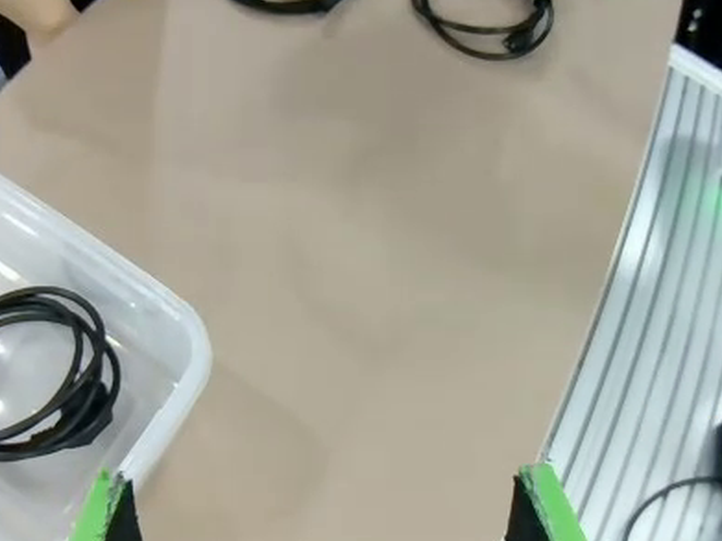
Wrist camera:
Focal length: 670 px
<question>What is the depth value of the slotted metal rail @ 697,283, in cm?</question>
<answer>around 77.9 cm</answer>
<question>Point 39,174 nearer to the lens than the bin @ 181,346?</question>
<answer>no</answer>
<question>For my depth test, please say which of point 2,325 and point 693,355 is the farther object.</question>
<answer>point 693,355</answer>
